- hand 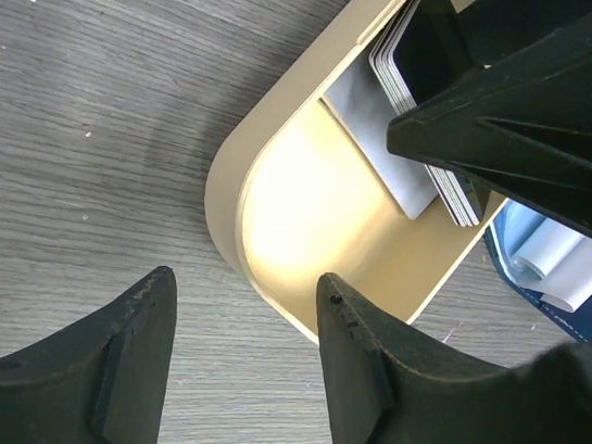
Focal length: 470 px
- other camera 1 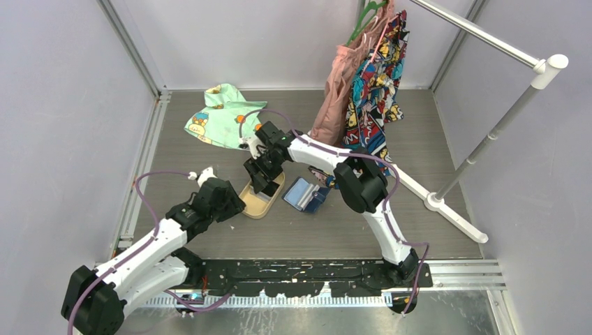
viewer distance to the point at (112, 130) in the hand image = 6 in.
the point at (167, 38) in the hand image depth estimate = 6 in.
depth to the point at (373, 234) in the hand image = 9 in.
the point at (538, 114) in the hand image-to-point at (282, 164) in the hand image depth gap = 2 in.
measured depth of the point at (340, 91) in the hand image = 7 in.
